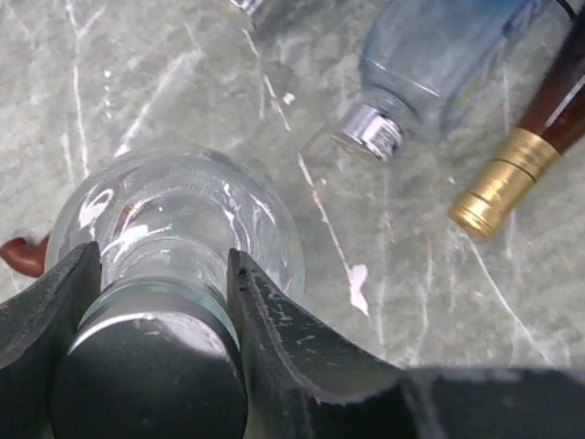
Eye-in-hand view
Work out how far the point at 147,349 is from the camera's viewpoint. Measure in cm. Roughly 9.0 cm
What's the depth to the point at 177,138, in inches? Roughly 15.0 in
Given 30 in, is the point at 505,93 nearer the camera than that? Yes
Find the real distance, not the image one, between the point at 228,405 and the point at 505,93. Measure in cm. Roughly 35.2 cm
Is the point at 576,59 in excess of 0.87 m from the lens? No
